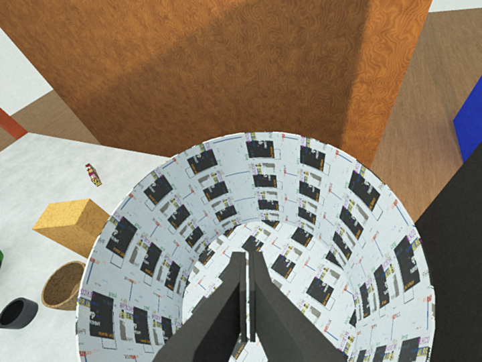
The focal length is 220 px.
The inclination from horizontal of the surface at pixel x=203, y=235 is 89 deg.
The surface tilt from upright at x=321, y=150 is 0 deg.
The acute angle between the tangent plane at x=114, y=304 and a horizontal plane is 90 deg.
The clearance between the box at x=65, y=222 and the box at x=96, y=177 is 16.2 cm.
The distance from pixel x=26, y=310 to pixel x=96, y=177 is 28.5 cm.
